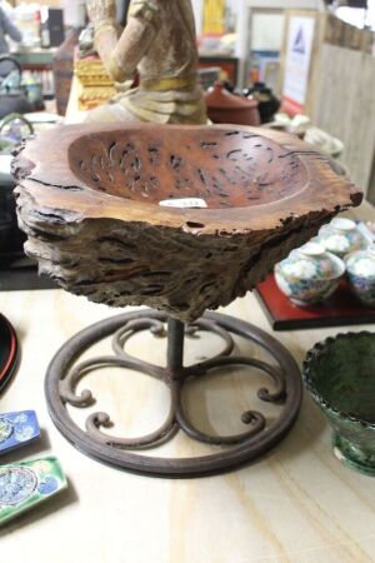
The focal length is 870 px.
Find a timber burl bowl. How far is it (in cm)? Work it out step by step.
Pixel: (156, 239)
Endpoints: (19, 214), (359, 202)
Size in pixels = √((359 - 19)² + (214 - 202)²) = 340 px
Actual size ≈ 30.6 cm
Depth = focal length · actual size / size in pixels = 870 · 30.6 / 340 = 78.3 cm
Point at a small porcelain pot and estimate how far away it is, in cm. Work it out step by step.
Pixel: (309, 274)
Endpoints: (278, 284), (343, 262)
Size in pixels = √((343 - 278)² + (284 - 262)²) = 69 px
Actual size ≈ 8.7 cm
Depth = focal length · actual size / size in pixels = 870 · 8.7 / 69 = 109.7 cm
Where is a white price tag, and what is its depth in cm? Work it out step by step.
Pixel: (184, 203)
Endpoints: (159, 203), (205, 203)
Size in pixels = 205 - 159 = 46 px
Actual size ≈ 4.4 cm
Depth = focal length · actual size / size in pixels = 870 · 4.4 / 46 = 83.2 cm
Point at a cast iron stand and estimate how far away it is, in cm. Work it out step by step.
Pixel: (175, 384)
Endpoints: (45, 387), (300, 399)
Size in pixels = √((300 - 45)² + (399 - 387)²) = 255 px
Actual size ≈ 27.2 cm
Depth = focal length · actual size / size in pixels = 870 · 27.2 / 255 = 92.8 cm
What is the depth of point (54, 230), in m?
0.704
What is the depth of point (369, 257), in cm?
112.5
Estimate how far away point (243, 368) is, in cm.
101.6
